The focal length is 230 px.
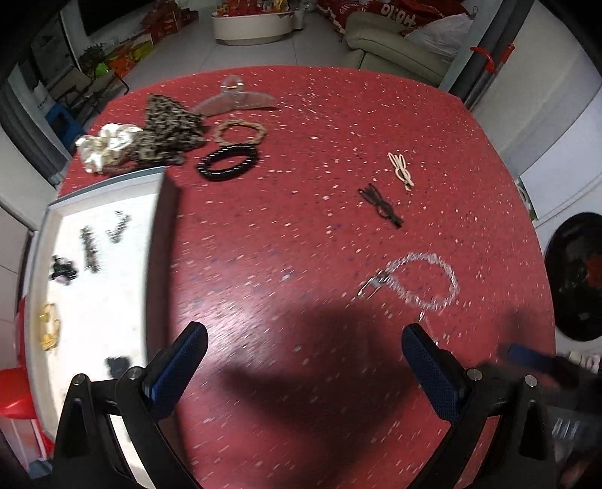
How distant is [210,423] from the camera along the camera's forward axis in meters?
0.14

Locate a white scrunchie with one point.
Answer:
(107, 145)

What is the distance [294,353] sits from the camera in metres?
0.17

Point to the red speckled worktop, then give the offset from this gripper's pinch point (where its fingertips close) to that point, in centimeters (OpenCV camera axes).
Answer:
[320, 158], offset (1.8, -13.9, 10.0)

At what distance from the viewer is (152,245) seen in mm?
150

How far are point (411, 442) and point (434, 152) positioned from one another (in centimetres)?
34.6

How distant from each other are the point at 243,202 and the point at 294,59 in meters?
1.82

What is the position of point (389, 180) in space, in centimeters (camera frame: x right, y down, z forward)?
(9.3, -8.3, 23.1)

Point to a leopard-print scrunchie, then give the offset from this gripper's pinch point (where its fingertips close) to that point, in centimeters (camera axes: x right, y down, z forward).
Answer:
[169, 130], offset (-14.2, -16.9, 5.9)

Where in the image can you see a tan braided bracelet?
(241, 130)

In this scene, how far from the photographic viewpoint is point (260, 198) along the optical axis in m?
0.21

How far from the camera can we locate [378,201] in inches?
8.60

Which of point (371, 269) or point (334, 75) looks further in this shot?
point (334, 75)

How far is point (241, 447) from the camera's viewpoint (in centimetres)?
13.5

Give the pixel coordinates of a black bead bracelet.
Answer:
(228, 163)

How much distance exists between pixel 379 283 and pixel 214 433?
0.19m

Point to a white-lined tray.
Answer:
(45,226)

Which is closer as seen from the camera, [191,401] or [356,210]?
[191,401]

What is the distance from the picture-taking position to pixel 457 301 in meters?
0.19

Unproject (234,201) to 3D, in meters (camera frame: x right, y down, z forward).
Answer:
(-0.064, -0.051, 0.204)

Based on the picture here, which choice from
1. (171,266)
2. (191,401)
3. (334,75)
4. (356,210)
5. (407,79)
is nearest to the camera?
(191,401)

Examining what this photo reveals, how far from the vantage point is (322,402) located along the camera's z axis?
15.5cm

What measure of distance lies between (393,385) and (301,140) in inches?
10.35
